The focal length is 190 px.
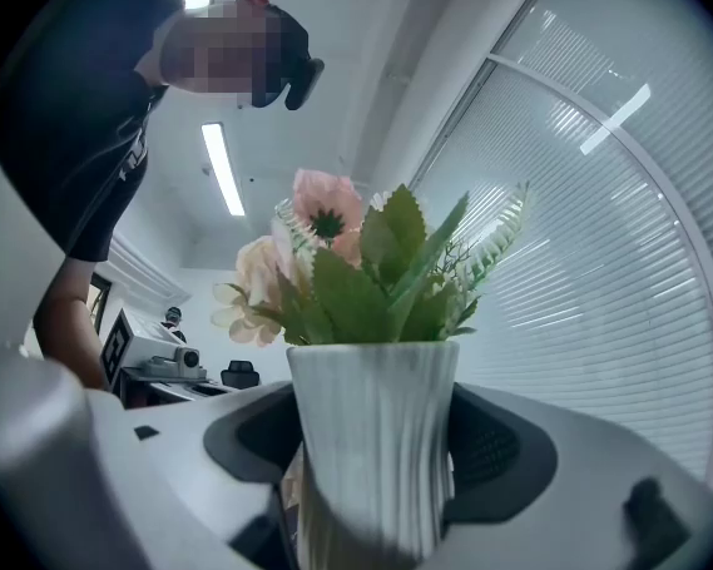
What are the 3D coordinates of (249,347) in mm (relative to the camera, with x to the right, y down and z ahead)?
(-1651, 953, 2653)

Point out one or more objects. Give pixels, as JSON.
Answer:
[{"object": "ribbed white vase", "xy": [371, 459]}, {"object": "flowers", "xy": [345, 283]}]

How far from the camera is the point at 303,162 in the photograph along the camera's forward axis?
229.9 cm

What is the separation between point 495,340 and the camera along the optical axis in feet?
1.982

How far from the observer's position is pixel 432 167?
1.118m

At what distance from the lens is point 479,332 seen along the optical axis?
0.687 metres

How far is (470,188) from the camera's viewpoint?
0.784 m

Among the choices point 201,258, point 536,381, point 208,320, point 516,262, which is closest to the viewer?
point 536,381

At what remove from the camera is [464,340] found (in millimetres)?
761

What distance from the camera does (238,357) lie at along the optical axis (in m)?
2.558

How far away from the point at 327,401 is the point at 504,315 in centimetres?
76.6

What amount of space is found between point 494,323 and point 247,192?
3450 millimetres

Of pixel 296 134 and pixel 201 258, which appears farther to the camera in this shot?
pixel 201 258

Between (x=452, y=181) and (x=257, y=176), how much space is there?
268.9 centimetres

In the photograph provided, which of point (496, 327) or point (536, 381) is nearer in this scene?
point (536, 381)

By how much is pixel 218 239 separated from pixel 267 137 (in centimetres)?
226.7

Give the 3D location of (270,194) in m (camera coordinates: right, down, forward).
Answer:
(-1.394, -1.441, 2.760)

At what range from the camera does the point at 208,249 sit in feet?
10.236
